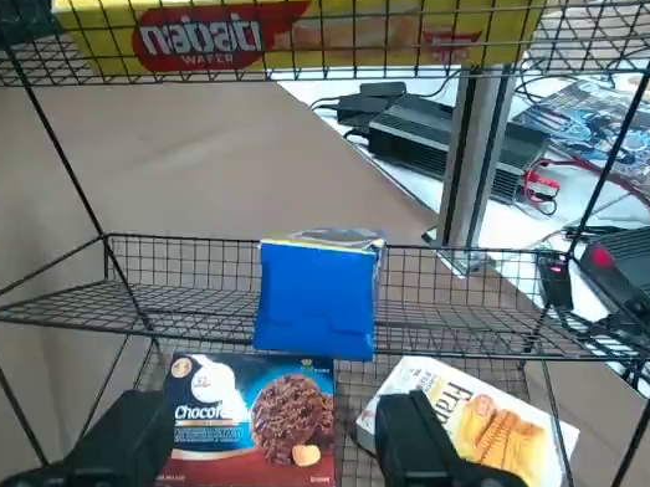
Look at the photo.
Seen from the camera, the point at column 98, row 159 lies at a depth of 0.826 meters.
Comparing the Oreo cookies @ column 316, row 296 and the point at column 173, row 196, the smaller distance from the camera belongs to the Oreo cookies @ column 316, row 296.
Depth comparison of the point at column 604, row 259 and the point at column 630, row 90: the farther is the point at column 630, row 90.
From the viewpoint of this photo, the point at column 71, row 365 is 0.523 meters away.
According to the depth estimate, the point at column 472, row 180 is 0.525 meters from the camera.
